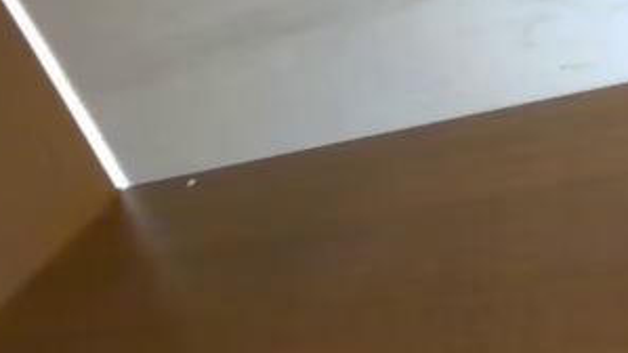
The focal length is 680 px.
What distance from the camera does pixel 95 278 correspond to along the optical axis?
622 millimetres

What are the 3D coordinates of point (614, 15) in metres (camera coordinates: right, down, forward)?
(0.249, -0.134, 0.543)

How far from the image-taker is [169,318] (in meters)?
0.51

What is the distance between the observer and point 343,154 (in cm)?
66.0

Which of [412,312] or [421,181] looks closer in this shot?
[412,312]

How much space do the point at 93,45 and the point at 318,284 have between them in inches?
15.51

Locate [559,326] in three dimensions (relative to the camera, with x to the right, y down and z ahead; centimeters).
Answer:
(12.9, 7.9, 34.3)

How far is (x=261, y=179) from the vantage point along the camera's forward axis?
678mm

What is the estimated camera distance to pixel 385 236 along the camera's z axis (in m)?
0.49

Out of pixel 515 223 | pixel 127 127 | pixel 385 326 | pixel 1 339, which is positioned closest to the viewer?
pixel 385 326

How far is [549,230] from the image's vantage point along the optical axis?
16.65 inches

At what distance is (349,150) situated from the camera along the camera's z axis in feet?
2.16

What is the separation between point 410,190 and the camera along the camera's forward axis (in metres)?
0.54

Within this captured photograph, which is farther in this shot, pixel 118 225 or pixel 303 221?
pixel 118 225

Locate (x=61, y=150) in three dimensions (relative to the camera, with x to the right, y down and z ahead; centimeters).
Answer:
(-25.6, -2.6, 74.7)

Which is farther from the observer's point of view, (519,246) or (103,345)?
(103,345)

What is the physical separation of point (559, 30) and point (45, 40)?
51.0cm

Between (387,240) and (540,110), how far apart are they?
0.665 feet

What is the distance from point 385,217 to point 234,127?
0.840 ft

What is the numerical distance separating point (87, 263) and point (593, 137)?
462 millimetres

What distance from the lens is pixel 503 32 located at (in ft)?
1.91

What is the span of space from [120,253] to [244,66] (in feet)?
0.69

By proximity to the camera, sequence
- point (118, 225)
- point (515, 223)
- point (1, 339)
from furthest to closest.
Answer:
point (118, 225), point (1, 339), point (515, 223)
